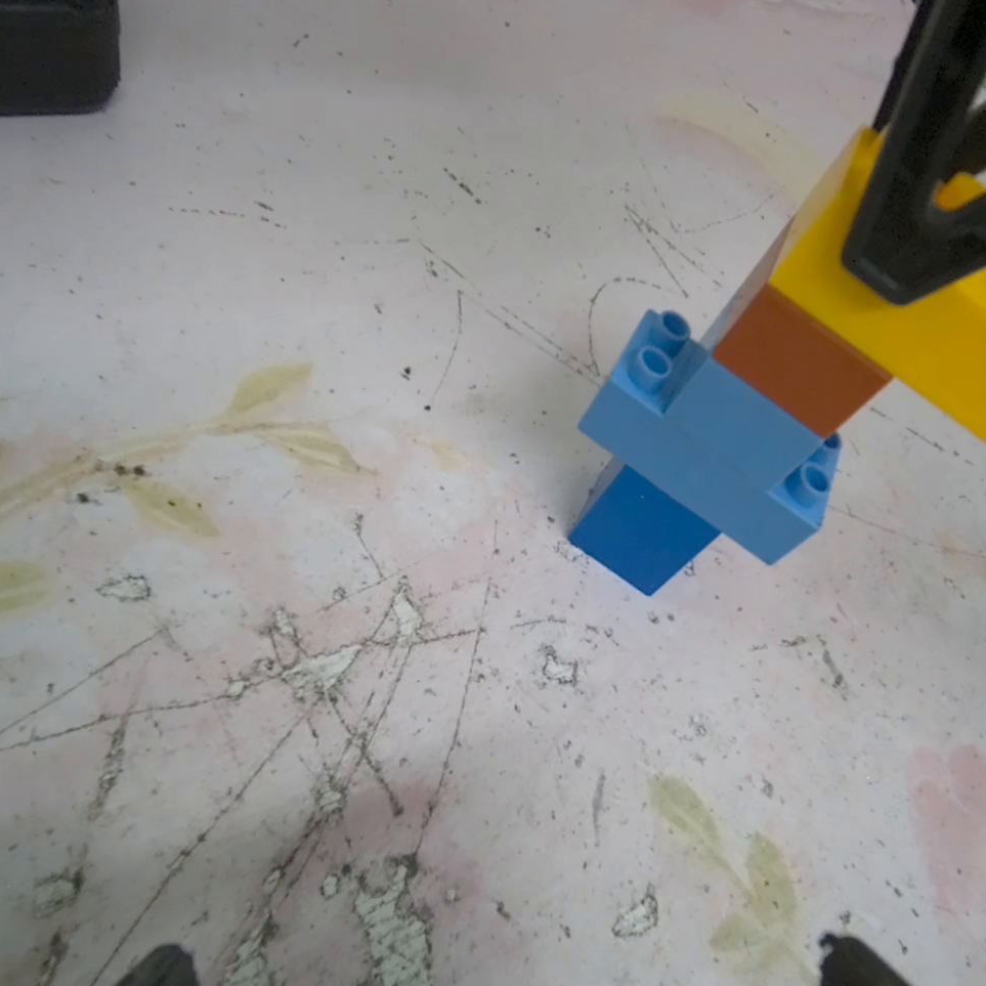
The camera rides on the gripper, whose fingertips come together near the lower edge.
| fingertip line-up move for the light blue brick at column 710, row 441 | 5 cm right, 4 cm up. |
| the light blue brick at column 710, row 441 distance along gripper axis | 10 cm. |
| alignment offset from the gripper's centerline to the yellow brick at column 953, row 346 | 8 cm right, 7 cm up. |
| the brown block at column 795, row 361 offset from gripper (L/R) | 6 cm right. |
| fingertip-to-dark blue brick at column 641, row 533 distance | 13 cm. |
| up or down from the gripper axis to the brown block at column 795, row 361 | Up. |
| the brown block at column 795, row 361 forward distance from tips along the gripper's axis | 9 cm. |
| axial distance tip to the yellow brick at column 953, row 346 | 7 cm. |
